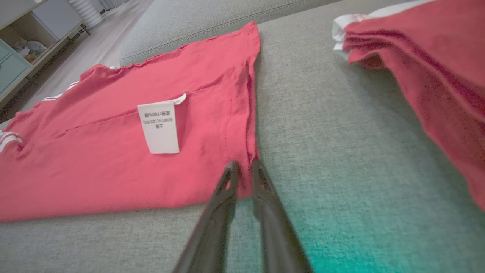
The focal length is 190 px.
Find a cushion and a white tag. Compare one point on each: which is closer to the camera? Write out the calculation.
Cushion: at (180, 22), depth ≈ 40.4 cm
White tag: at (157, 113), depth ≈ 12.3 cm
Compare the depths: 12.3 < 40.4
Answer: white tag
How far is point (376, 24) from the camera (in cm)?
10.6
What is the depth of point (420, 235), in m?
0.077
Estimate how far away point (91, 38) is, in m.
2.118
